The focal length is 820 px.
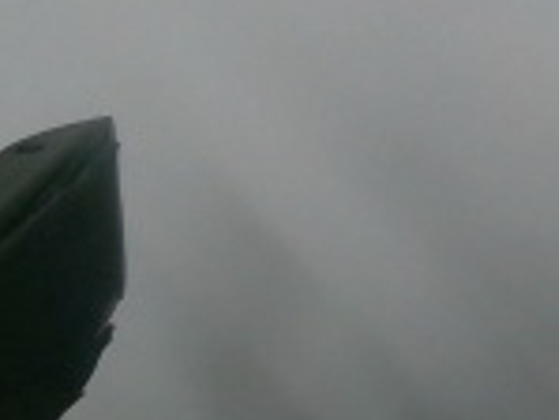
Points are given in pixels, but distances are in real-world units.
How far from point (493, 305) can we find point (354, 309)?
2.3 centimetres

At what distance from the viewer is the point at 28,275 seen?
0.07 m

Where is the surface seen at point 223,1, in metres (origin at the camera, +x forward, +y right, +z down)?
(0.172, -0.012, -0.044)

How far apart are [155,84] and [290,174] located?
35 mm

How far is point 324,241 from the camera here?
0.480ft

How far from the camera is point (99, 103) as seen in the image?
0.17 metres

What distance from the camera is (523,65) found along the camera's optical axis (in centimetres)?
15.6

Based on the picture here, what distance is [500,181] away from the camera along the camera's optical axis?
0.15 metres

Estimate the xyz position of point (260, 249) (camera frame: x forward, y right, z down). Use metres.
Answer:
(0.148, -0.003, 0.007)

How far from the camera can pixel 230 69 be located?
0.541 feet

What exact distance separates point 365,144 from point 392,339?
38 mm

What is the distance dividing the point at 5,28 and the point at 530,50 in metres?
0.11

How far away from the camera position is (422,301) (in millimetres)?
139

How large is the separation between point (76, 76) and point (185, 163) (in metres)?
0.03

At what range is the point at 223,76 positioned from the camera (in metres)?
0.16

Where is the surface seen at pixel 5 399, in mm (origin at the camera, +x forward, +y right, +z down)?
(71, -22, 15)

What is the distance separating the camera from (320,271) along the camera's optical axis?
0.474 feet
